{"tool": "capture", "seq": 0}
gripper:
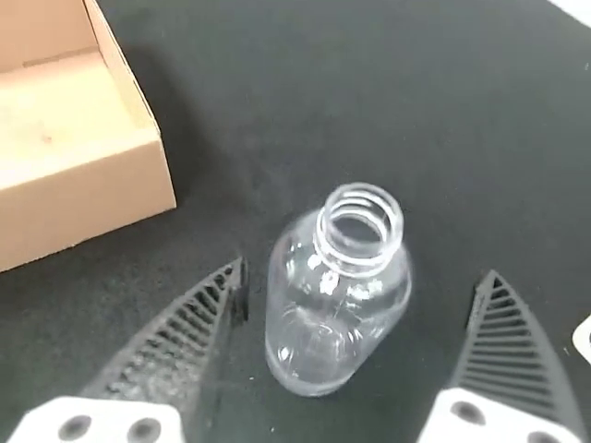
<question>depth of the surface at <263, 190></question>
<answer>22.8 cm</answer>
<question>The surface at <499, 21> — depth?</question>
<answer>33.1 cm</answer>
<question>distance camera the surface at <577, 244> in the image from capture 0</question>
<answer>21.9 cm</answer>
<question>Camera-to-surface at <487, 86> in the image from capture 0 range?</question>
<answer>28.3 cm</answer>
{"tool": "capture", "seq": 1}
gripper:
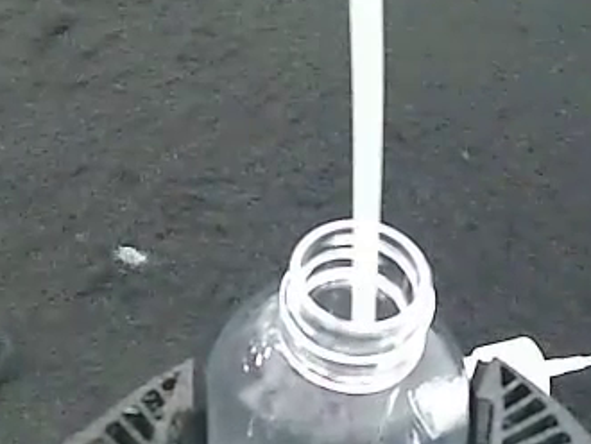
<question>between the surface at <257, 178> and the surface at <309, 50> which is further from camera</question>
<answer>the surface at <309, 50></answer>
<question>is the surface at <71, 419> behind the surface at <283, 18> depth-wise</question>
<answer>no</answer>
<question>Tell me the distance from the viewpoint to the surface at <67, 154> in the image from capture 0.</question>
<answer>16.7 cm</answer>
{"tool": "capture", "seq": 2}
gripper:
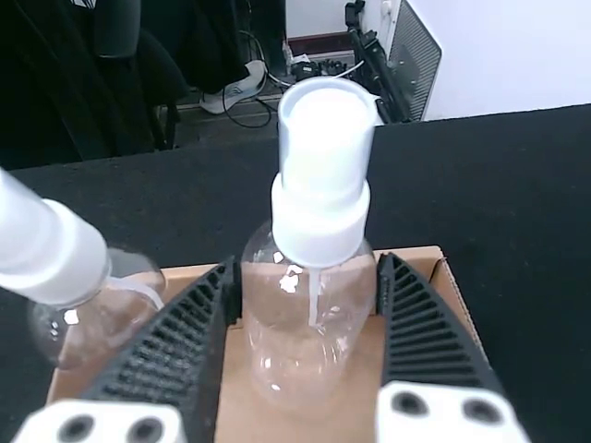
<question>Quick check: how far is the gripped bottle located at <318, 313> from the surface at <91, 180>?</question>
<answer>22.8 cm</answer>
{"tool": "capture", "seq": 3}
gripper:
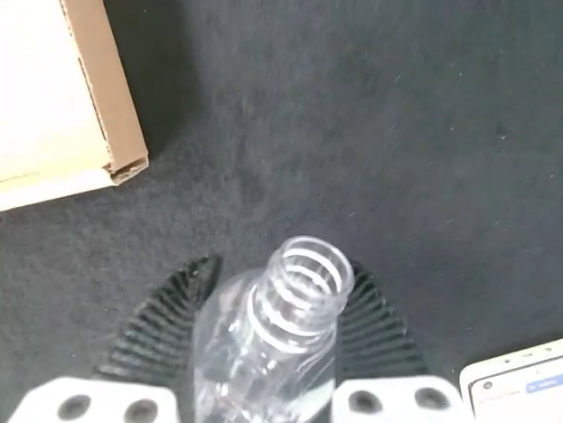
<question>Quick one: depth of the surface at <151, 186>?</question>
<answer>19.9 cm</answer>
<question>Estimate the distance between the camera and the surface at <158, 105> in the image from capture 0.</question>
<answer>25.9 cm</answer>
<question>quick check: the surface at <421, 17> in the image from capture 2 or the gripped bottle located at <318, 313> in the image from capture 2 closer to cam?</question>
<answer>the gripped bottle located at <318, 313> in the image from capture 2</answer>
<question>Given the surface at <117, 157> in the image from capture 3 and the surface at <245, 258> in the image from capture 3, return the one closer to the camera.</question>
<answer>the surface at <117, 157> in the image from capture 3</answer>
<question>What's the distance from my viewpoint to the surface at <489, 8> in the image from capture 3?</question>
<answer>18.5 cm</answer>
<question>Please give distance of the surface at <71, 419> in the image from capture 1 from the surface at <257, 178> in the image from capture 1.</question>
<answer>10.9 cm</answer>
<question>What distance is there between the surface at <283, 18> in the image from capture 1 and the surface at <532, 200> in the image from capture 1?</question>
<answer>13.0 cm</answer>
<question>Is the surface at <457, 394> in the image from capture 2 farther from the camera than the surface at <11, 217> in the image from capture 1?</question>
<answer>no</answer>
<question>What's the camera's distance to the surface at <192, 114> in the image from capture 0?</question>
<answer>25.6 cm</answer>
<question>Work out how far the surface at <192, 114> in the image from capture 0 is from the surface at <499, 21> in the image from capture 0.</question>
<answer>25.4 cm</answer>
